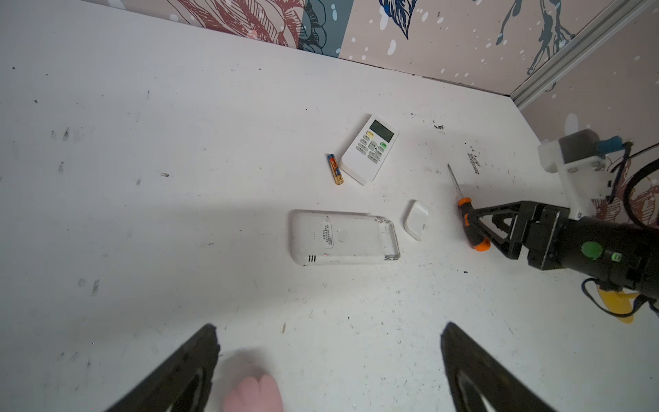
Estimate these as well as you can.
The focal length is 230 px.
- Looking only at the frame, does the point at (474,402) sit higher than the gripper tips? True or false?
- False.
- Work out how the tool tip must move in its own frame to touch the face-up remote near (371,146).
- 0.069m to the right, 0.001m up and 0.281m forward to reach the face-up remote near (371,146).
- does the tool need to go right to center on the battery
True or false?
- true
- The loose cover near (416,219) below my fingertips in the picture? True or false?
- False.
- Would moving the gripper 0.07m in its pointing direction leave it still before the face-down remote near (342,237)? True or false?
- true
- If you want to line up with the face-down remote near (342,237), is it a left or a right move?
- Hmm, right.
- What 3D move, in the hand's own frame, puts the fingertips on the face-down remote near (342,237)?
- Using the gripper's own axes, the move from the fingertips to the face-down remote near (342,237) is 0.019m to the right, 0.065m down and 0.156m forward.
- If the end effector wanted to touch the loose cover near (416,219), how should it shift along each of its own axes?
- Using the gripper's own axes, the move from the fingertips to the loose cover near (416,219) is 0.130m to the right, 0.082m down and 0.222m forward.
